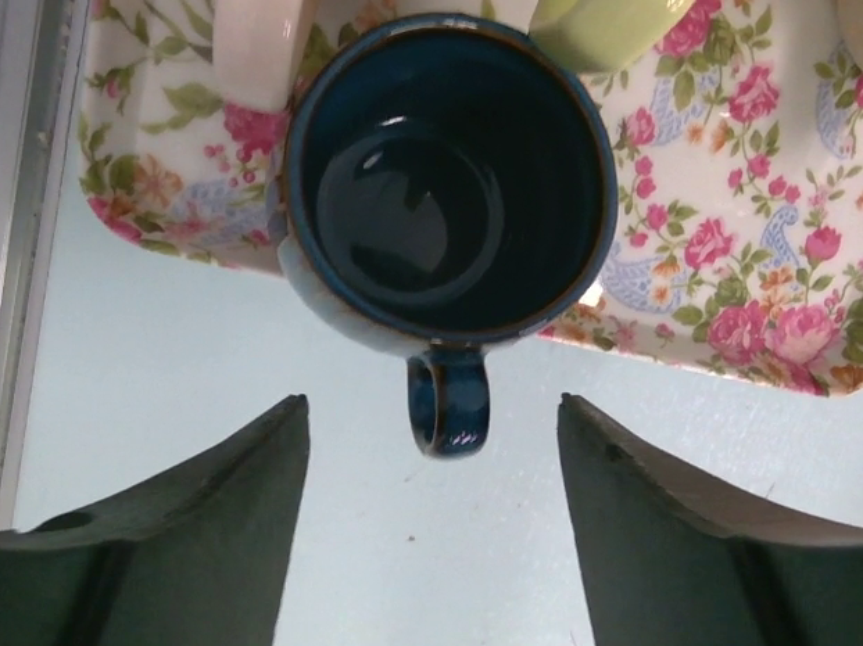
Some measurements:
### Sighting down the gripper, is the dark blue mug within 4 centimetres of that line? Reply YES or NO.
YES

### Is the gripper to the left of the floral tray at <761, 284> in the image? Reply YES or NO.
YES

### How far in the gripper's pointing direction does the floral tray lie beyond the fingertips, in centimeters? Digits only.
8.2

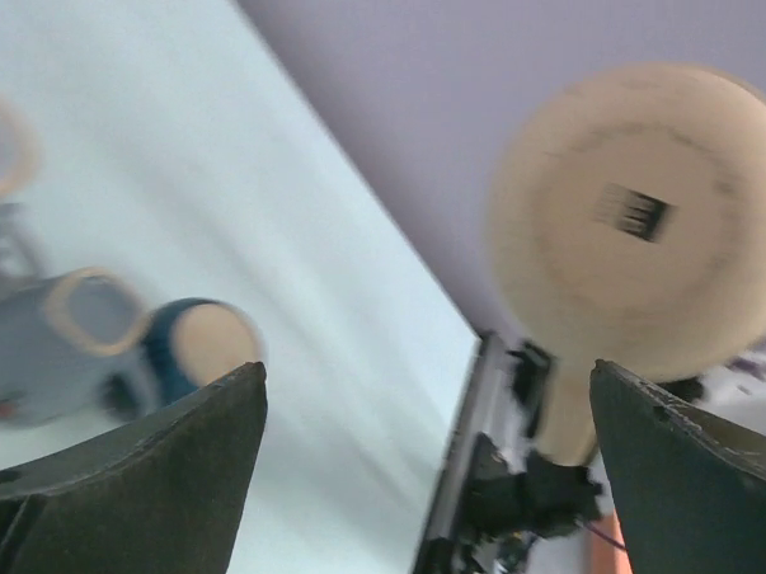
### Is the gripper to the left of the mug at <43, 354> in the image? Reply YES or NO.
NO

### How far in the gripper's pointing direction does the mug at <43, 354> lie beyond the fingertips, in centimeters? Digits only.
6.2

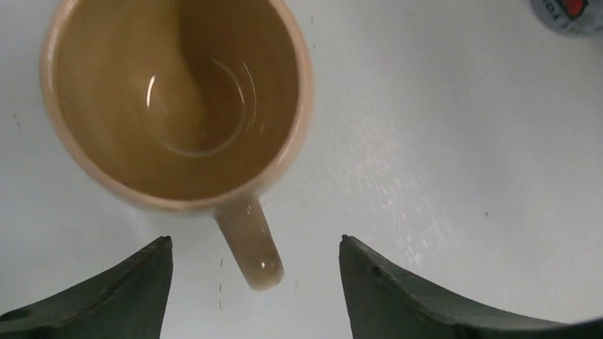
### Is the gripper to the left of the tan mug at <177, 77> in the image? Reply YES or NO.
NO

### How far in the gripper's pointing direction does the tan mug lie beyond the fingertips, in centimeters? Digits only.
9.8

